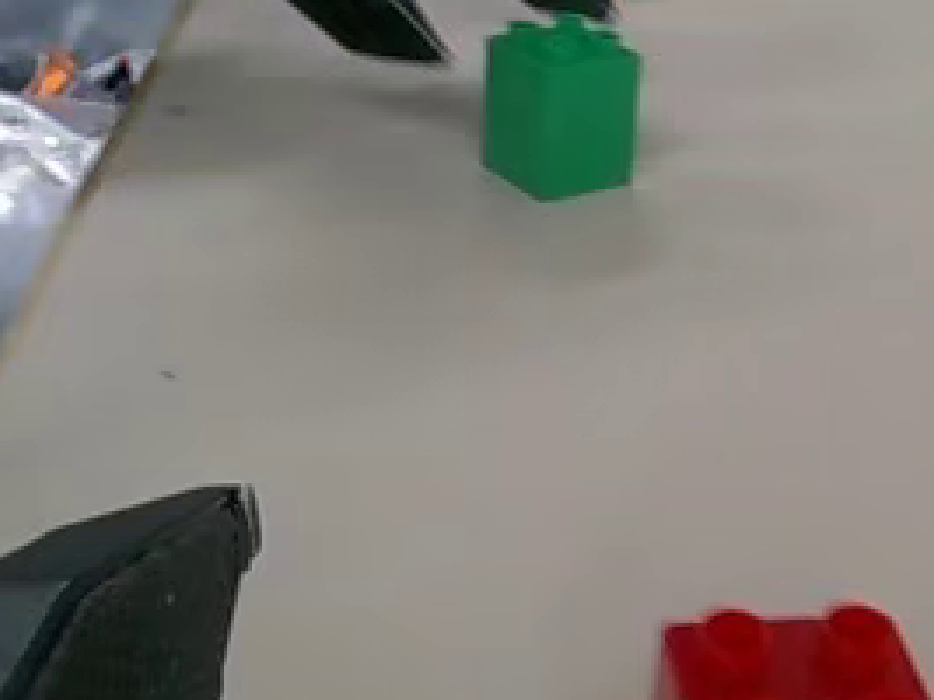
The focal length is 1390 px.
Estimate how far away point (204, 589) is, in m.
0.091
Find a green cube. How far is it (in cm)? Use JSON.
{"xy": [561, 82], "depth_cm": 35.8}
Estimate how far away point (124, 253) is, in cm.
32.8
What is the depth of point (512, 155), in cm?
37.7
